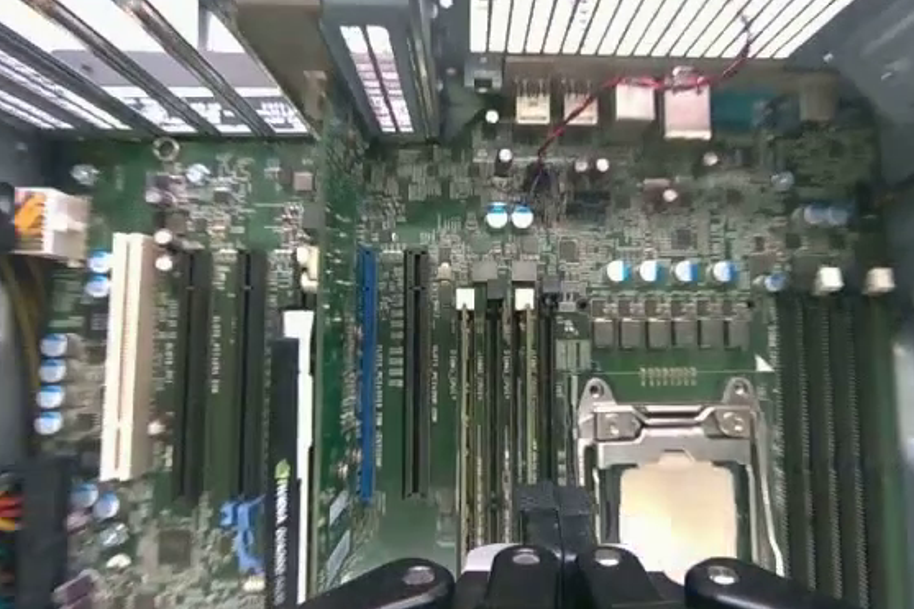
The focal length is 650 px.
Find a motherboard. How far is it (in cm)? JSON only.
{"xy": [325, 353], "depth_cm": 17.7}
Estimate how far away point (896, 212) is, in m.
0.252
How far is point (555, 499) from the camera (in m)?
0.153
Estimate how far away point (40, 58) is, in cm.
17.5
